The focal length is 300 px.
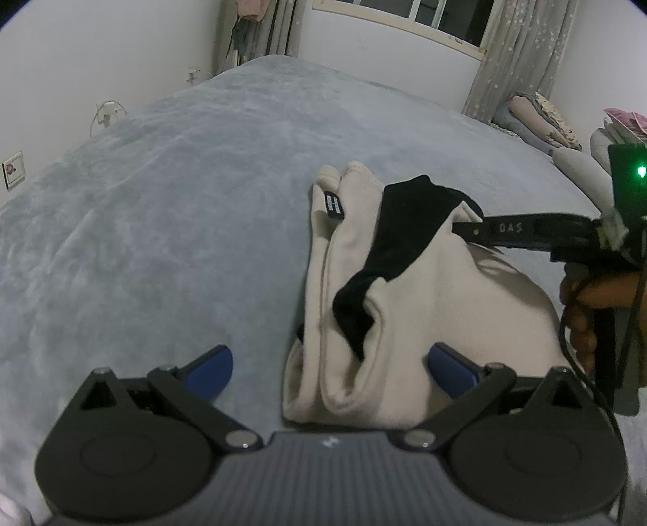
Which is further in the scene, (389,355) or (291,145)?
(291,145)

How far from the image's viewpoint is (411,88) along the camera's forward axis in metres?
1.998

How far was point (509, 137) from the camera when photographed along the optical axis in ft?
3.732

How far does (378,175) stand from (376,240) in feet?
0.568

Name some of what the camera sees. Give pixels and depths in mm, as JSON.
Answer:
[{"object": "grey-blue bed", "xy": [182, 182], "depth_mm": 228}, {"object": "small black label", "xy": [335, 204], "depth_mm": 229}]

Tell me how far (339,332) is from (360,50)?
8.014ft

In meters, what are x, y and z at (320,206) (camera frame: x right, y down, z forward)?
(-0.010, -0.061, 0.247)

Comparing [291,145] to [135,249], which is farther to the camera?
[291,145]

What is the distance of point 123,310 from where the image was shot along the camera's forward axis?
136 mm

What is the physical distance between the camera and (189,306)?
154 mm

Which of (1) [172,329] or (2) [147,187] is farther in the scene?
(2) [147,187]

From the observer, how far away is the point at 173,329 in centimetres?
14.1

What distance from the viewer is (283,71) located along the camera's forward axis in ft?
2.715

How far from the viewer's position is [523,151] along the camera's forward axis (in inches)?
37.85

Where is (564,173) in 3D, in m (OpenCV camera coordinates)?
(1.071, -0.488, 1.024)

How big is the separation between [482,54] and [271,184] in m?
2.615

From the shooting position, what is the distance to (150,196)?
0.205 meters

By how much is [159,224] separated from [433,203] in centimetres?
21.8
